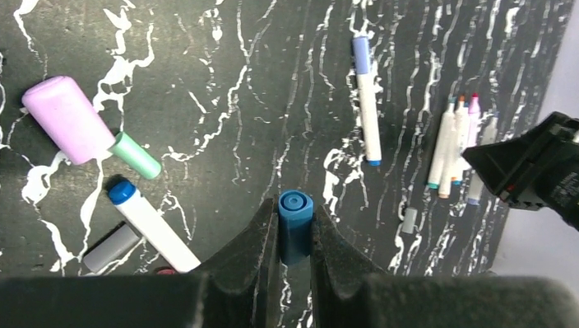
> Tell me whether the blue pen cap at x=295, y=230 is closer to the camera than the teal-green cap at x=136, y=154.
Yep
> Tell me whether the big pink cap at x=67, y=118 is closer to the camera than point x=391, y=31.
Yep
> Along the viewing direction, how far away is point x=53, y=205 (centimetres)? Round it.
19 centimetres
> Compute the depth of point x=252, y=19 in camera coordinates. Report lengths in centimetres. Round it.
24 centimetres
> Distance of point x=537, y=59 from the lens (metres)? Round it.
0.56 metres
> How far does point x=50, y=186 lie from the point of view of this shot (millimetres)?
190 millimetres
